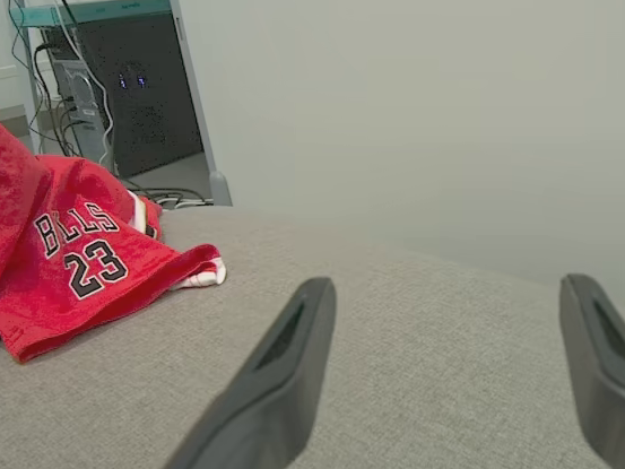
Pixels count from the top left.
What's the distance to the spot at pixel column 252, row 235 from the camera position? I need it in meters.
0.514 m.

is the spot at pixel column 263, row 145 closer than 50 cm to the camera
Nope.

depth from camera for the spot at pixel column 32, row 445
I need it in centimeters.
29.2 cm.

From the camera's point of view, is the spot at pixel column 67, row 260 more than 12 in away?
Yep.

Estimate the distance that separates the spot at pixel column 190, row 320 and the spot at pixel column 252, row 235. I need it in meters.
0.150 m.

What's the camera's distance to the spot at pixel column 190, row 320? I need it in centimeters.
37.6 cm.

